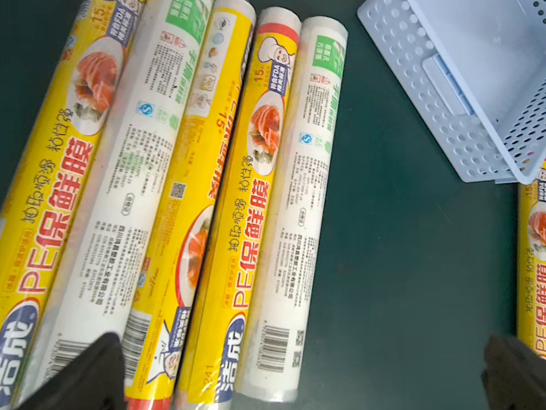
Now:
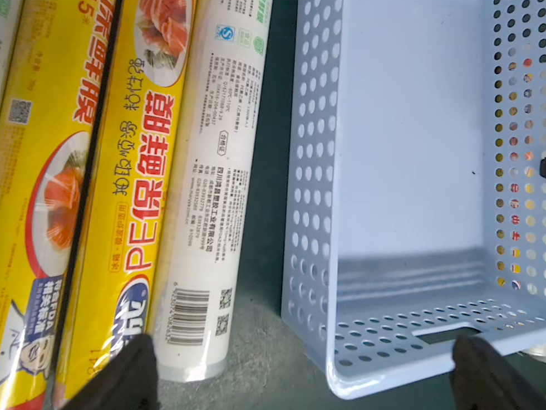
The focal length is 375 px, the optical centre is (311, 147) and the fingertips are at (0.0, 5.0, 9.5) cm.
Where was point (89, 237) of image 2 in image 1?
[210, 281]
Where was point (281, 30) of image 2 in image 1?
[342, 136]
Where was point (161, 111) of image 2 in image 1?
[261, 192]
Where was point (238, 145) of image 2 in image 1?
[312, 219]
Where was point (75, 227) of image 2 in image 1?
[199, 273]
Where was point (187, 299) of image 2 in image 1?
[273, 334]
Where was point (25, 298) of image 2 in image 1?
[171, 320]
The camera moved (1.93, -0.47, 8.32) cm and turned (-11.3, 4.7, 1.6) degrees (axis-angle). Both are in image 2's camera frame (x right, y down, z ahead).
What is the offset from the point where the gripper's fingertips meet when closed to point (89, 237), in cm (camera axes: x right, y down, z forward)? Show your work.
In image 1: (210, 281)
Lens distortion: small
Without the rotation = (210, 281) rotated by (11.3, -4.7, -1.6) degrees = (185, 207)
Parallax in x = 185 − 89 = 96 px
Pixels from centre = 185 − 311 = -126 px
Depth = (focal length × move right − pixels from centre × move ahead) / parallax = (375 × 1.93 − (-126) × 8.32) / 96 = (723.75 − (-1048.32)) / 96 = 1772.07 / 96 = 18.5 cm
Right of the camera ≈ -11.0 cm
Down from the camera ≈ 4.1 cm
From the fingertips = (right, down, depth) − fingertips = (-11.0, 4.1, 18.5) − (0.0, 5.0, 9.5) = (-11.0, -0.9, 9.0) cm
Between the fingers? no
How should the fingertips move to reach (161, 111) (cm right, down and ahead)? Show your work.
In image 1: (261, 192)
Lens distortion: small
Without the rotation = (261, 192) rotated by (11.3, -4.7, -1.6) degrees = (230, 120)
Parallax in x = 230 − 161 = 69 px
Pixels from centre = 230 − 311 = -81 px
Depth = (focal length × move right − pixels from centre × move ahead) / parallax = (375 × 1.93 − (-81) × 8.32) / 69 = (723.75 − (-673.92)) / 69 = 1397.67 / 69 = 20.3 cm
Right of the camera = (x − centre x) × depth / focal length = (161 − 311) × 20.3 / 375 = -8.1 cm
Down from the camera = (y − centre y) × depth / focal length = (111 − 147) × 20.3 / 375 = -1.9 cm
From the fingertips = (right, down, depth) − fingertips = (-8.1, -1.9, 20.3) − (0.0, 5.0, 9.5) = (-8.1, -6.9, 10.8) cm
Between the fingers? no
